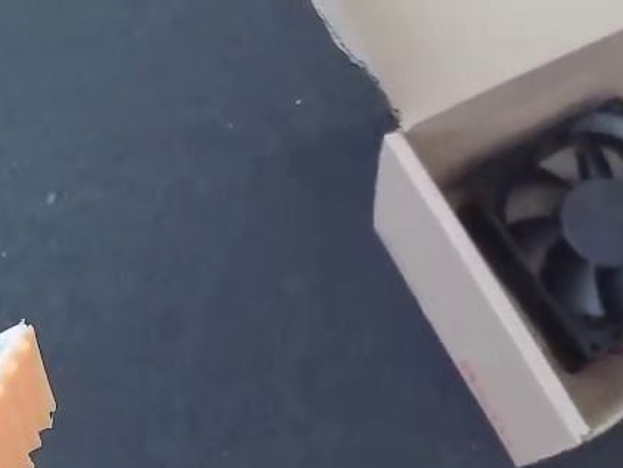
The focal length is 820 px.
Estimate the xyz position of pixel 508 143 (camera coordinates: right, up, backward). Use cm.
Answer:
(8.6, 3.9, -34.9)

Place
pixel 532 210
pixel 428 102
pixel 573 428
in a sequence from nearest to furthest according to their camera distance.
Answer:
pixel 573 428
pixel 428 102
pixel 532 210

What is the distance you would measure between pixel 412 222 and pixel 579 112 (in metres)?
0.107

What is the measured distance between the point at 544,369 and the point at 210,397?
0.486ft

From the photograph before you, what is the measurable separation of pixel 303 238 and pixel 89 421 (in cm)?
12.7

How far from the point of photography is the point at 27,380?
11.9 cm

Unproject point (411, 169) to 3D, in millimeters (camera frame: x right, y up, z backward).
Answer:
(35, 23, -284)

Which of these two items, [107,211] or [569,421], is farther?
[107,211]

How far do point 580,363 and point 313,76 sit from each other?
18.8 cm

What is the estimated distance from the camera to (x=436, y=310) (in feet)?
1.094

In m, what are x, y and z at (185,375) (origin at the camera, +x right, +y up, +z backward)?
(-0.055, -0.061, -0.343)

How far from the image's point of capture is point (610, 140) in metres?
0.348

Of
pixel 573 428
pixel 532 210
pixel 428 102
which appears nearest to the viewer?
pixel 573 428

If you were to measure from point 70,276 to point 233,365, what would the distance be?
0.087 meters

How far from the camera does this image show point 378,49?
28.6 cm

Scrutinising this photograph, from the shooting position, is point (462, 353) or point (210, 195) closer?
point (462, 353)

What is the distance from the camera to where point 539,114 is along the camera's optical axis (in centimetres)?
33.5

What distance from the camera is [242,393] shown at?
0.341 metres

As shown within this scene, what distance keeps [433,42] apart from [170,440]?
0.195 meters

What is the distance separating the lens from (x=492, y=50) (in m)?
0.292

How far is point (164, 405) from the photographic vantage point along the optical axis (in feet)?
1.110

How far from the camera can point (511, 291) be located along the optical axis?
1.158 ft
